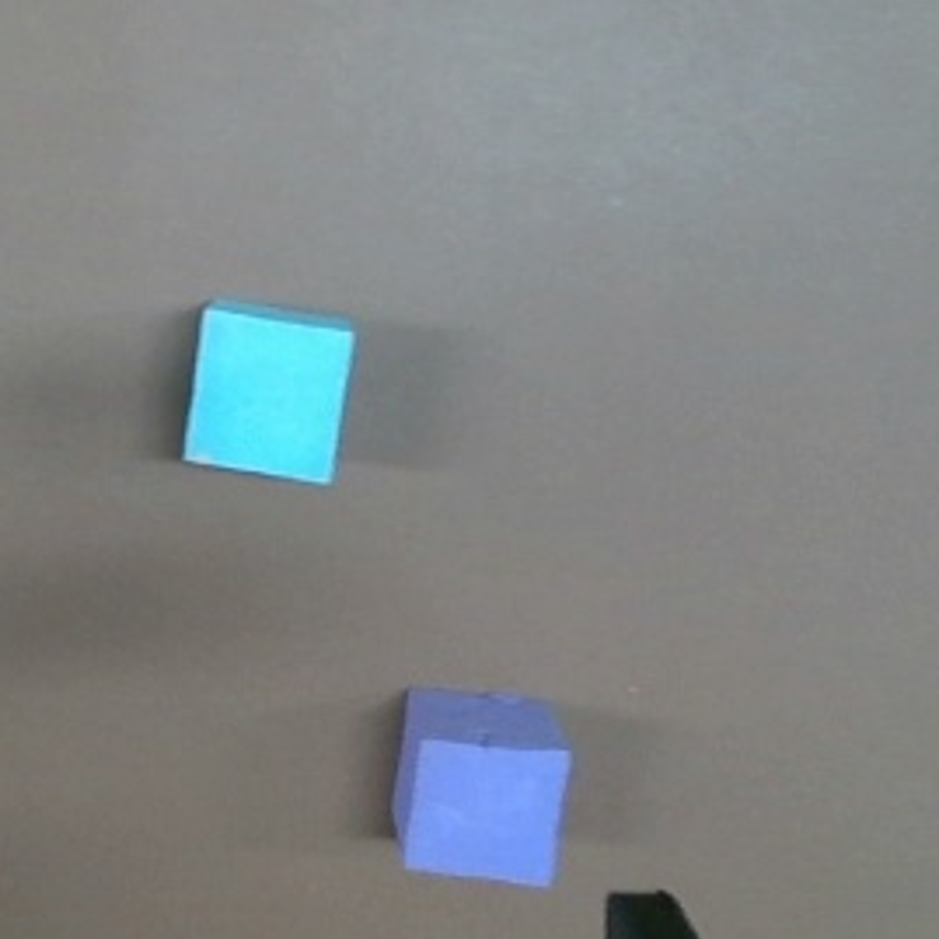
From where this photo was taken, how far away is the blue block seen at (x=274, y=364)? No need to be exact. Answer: The depth is 52 cm.
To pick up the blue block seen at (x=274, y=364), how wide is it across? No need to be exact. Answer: Something like 6 cm.
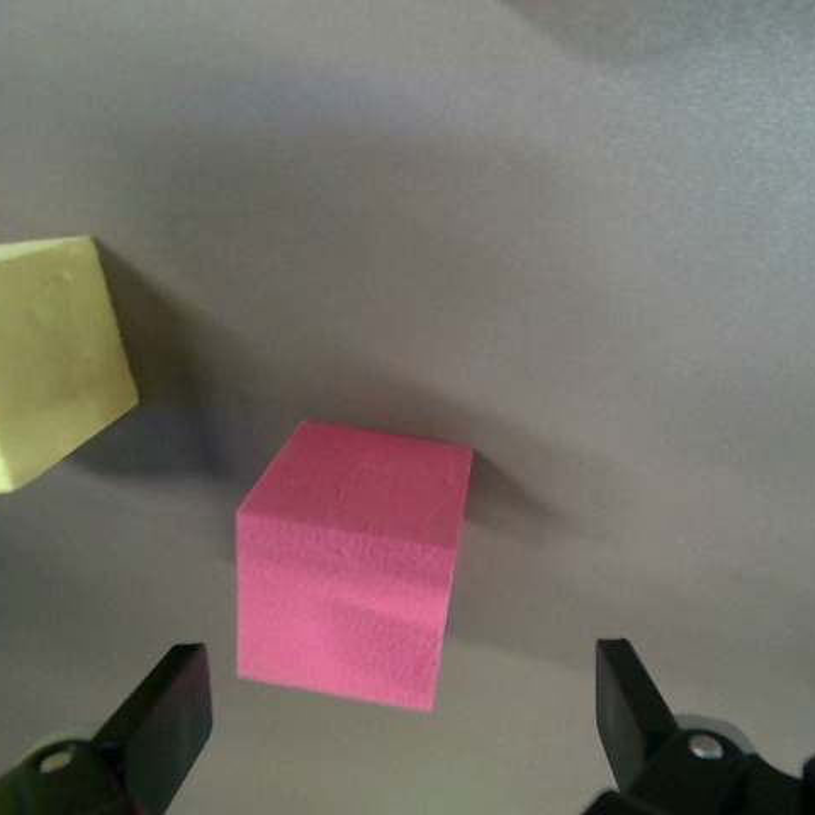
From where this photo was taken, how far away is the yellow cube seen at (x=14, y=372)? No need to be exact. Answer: The depth is 18 cm.
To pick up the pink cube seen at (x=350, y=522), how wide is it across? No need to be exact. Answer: Something like 6 cm.
